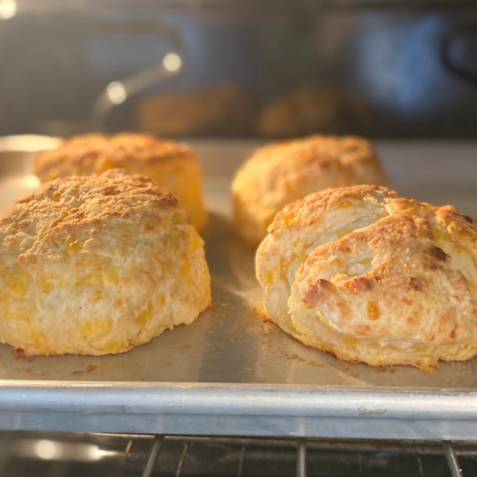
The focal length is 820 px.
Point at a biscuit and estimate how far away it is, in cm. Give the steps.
Location: (133, 161)
Opposite edges: (40, 152), (201, 179)
Apparent size = sqrt((201 - 40)^2 + (179 - 152)^2) = 163 px
Physical size ≈ 7.5 cm
Distance from the camera = focal length * physical size / apparent size = 820 * 7.5 / 163 = 37.7 cm
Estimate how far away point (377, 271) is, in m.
0.267
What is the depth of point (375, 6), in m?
0.500
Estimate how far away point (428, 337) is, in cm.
26.5
